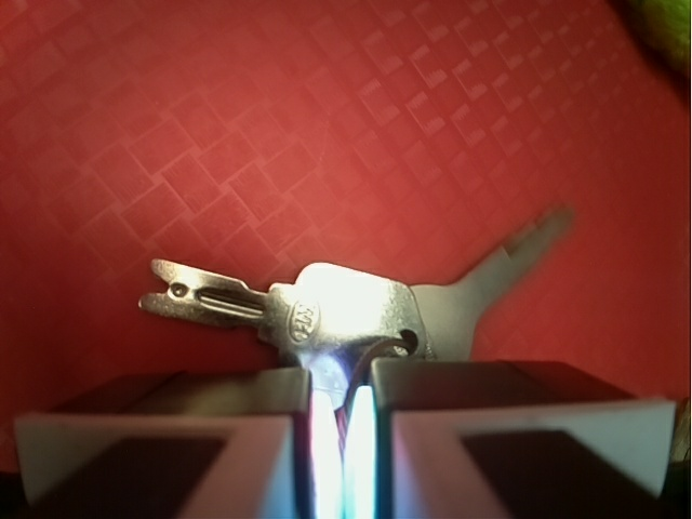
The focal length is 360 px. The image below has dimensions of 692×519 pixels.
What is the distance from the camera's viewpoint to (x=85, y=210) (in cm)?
6.5

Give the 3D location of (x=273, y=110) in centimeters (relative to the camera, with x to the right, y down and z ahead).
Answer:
(-1.2, -3.3, 7.6)

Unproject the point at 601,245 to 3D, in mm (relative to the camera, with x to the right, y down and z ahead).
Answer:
(81, -6, 102)

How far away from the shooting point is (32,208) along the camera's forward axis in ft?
0.204

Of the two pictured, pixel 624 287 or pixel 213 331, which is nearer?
pixel 213 331

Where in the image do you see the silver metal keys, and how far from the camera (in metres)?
(336, 307), 0.079 metres

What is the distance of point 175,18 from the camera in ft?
0.229

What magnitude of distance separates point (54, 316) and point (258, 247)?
41mm

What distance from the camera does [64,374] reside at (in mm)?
64

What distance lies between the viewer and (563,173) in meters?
0.098

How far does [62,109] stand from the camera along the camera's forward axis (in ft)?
0.209

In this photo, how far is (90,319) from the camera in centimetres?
6.6

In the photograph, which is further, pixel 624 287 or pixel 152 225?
pixel 624 287

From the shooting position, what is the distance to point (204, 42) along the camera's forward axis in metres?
0.072
